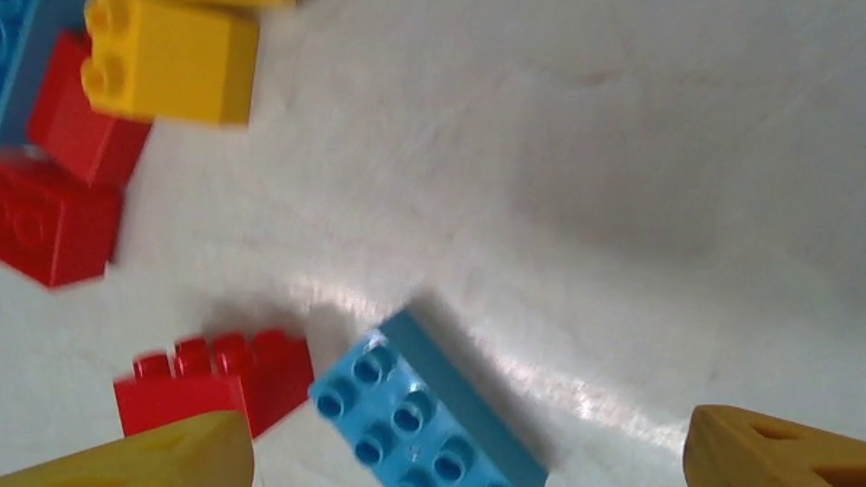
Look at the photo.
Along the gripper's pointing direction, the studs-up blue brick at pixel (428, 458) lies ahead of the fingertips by 0.040 m.
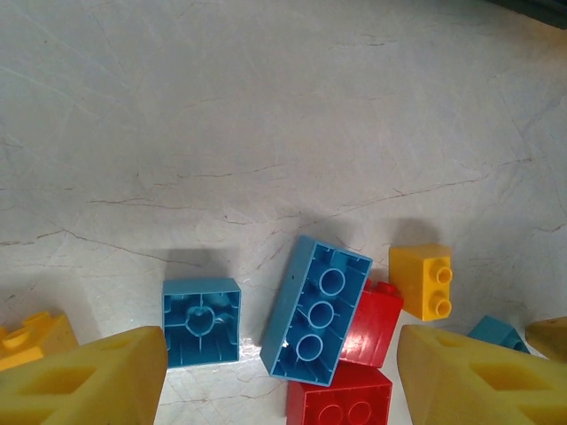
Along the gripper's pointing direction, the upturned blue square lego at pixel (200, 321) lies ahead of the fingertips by 0.050 m.
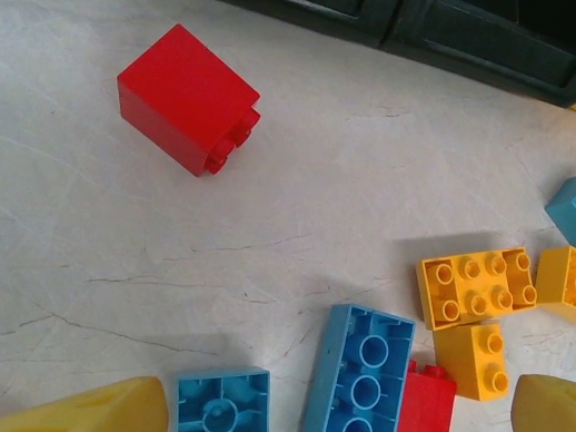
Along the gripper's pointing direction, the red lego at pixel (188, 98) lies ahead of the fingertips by 0.091 m.
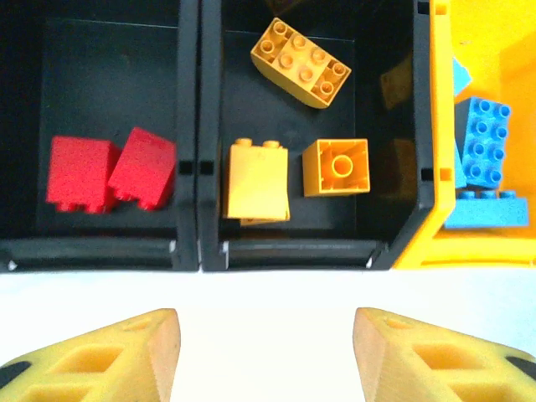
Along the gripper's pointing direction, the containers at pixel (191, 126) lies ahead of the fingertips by 0.088 m.
